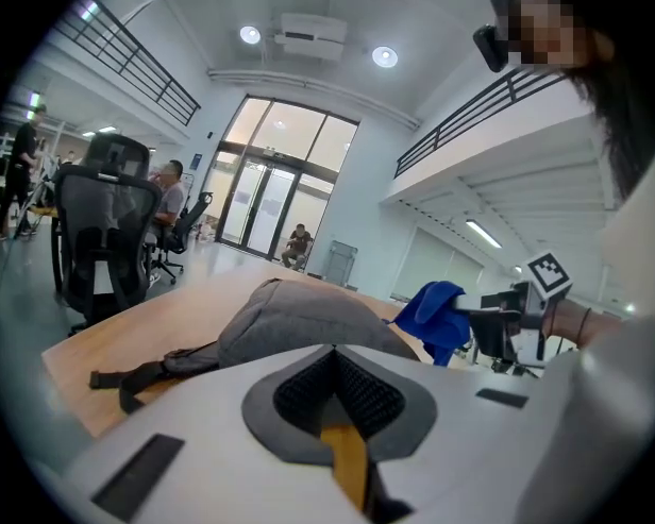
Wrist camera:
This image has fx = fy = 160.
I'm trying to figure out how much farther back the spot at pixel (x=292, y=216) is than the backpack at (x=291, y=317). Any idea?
Approx. 3.86 metres

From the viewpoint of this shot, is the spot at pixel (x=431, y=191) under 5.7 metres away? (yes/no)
Yes

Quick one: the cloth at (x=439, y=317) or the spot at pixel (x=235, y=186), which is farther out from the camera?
The spot at pixel (x=235, y=186)

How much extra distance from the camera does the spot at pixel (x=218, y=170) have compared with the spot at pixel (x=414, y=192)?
Approx. 1.13 metres

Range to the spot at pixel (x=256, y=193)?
Approx. 3.93 metres

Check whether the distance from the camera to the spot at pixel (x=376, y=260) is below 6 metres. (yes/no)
Yes

